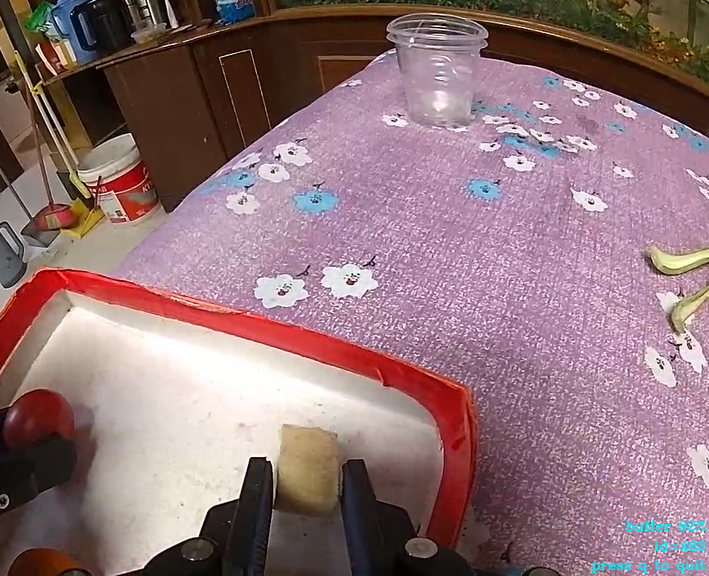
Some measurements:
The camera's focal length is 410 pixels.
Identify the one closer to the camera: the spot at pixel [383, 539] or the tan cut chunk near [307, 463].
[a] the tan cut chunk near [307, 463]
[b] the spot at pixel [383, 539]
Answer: b
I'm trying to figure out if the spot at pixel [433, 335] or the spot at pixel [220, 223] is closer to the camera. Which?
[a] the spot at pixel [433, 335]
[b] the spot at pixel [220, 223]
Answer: a
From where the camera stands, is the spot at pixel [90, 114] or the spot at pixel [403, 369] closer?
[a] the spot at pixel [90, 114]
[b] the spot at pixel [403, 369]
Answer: b
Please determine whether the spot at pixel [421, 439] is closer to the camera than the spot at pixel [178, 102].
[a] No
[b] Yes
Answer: b
